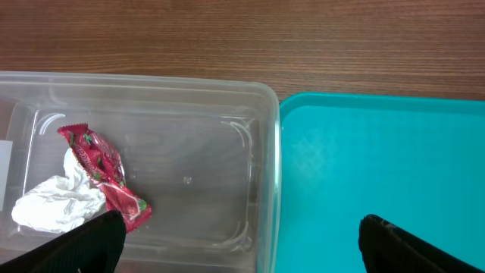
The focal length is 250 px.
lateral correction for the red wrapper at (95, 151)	left
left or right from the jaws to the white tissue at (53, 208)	left
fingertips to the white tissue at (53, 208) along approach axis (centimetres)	12
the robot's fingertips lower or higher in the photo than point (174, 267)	higher
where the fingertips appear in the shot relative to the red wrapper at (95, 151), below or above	below
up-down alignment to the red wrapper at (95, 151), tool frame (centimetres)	down: 6
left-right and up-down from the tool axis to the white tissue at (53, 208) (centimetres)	left: 19, down: 10
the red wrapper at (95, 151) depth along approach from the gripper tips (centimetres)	16
